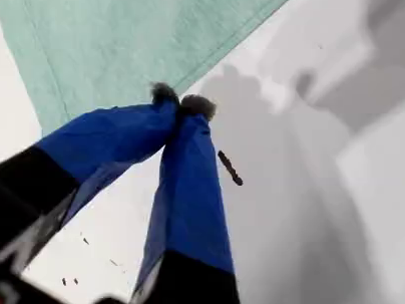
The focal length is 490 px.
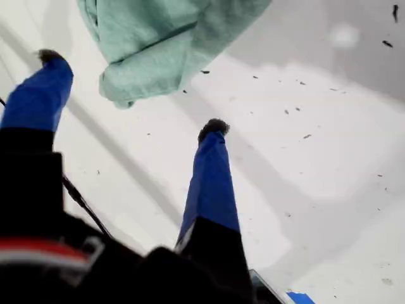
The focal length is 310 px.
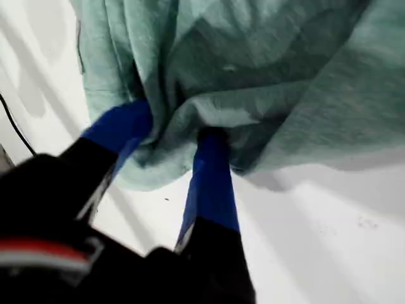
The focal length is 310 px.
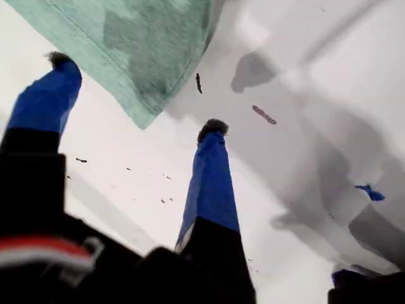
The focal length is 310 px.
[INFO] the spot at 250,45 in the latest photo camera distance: 14.5 cm
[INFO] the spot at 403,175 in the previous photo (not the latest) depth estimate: 9.3 cm
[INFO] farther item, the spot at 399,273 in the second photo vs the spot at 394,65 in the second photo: The spot at 399,273 in the second photo
